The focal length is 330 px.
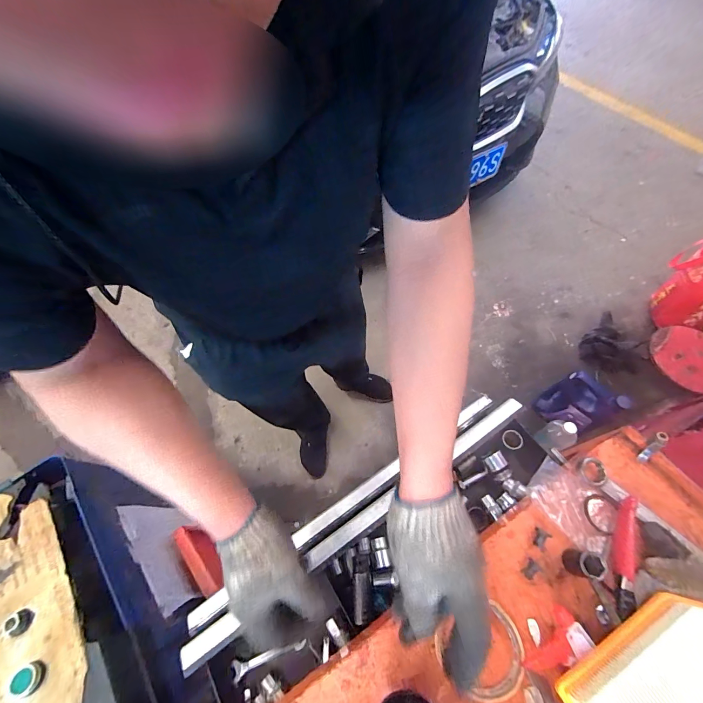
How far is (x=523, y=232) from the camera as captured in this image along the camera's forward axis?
2098mm

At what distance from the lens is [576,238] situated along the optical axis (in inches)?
79.00

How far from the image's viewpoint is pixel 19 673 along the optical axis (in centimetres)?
40.8

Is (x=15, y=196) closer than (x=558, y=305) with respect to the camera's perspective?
Yes

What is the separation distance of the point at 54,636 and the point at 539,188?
2.800 metres

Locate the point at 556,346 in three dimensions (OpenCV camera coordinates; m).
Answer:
(1.044, -0.023, 1.663)

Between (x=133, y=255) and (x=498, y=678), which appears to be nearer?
(x=133, y=255)

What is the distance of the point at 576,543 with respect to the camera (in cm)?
38.4

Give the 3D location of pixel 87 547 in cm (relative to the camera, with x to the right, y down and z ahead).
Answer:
(-40.7, 30.2, 50.6)

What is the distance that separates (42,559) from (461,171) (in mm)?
753

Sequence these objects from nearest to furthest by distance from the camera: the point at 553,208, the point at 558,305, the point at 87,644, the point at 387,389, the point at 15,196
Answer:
1. the point at 15,196
2. the point at 87,644
3. the point at 387,389
4. the point at 558,305
5. the point at 553,208

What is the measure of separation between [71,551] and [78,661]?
0.143 m

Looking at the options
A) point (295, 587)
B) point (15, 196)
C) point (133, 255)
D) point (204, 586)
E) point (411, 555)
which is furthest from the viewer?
point (204, 586)

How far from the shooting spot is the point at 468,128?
28.9 centimetres

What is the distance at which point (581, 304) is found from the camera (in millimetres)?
1802

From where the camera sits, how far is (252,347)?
2.060 ft

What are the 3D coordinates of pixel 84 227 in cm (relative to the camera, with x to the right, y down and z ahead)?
(-17.2, -8.0, 21.0)

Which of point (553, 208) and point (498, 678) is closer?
point (498, 678)

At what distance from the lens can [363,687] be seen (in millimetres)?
343

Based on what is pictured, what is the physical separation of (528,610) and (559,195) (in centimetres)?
250.3

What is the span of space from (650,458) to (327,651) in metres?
0.505

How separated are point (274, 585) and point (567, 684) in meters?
0.279

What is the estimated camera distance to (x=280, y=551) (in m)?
0.335
